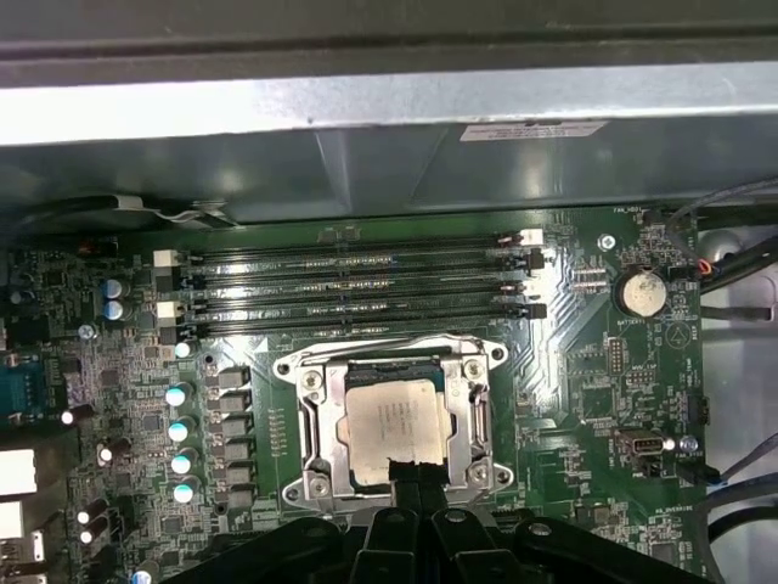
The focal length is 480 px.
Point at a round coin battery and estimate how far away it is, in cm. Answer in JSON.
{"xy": [641, 291], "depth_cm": 21.3}
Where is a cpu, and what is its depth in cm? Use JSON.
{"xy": [387, 420], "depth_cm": 20.7}
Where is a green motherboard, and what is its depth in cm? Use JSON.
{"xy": [584, 378], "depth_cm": 21.9}
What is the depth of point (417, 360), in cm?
21.0
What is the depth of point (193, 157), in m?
0.12
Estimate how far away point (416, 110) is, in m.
0.06
